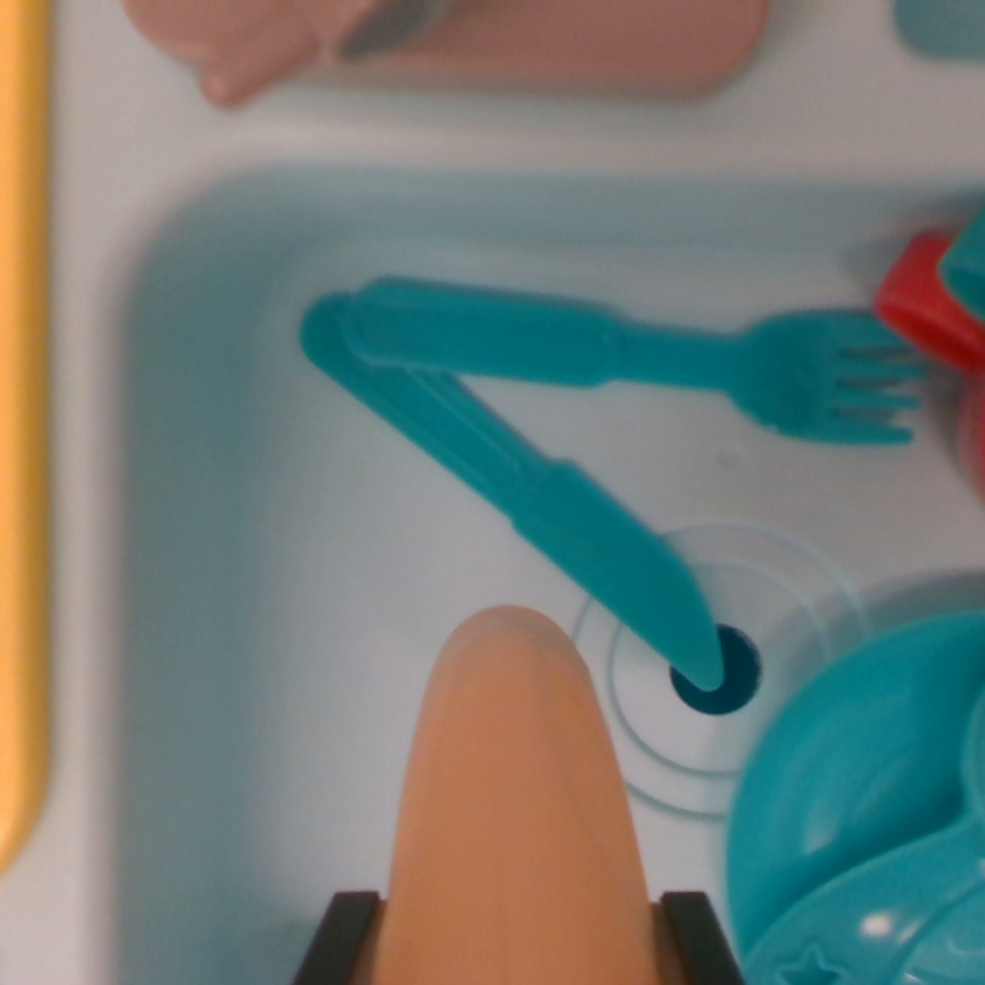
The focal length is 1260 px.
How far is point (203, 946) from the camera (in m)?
0.234
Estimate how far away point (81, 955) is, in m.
0.195
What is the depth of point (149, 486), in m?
0.199
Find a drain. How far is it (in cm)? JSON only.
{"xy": [729, 692], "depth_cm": 25.2}
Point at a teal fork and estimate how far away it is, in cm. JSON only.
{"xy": [684, 362], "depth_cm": 24.2}
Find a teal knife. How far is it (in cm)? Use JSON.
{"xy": [519, 486], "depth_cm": 24.6}
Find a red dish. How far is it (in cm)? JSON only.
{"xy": [942, 341], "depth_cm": 21.8}
